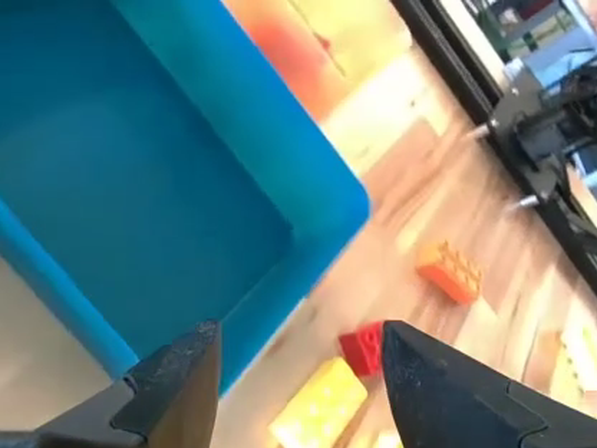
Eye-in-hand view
### What would you say the width of the red-orange block at x=444, y=266 is? [centimeters]
approx. 3.6 cm

### Report the point-to-point distance between the red block at x=360, y=343 and the red-orange block at x=444, y=266. [centimeters]
approx. 13.3 cm

### What's the biggest dimension of the red-orange block at x=444, y=266? [centimeters]
approx. 6.5 cm

### Give me the range from the camera to the red block at x=360, y=343. [centimeters]
approx. 32.2 cm

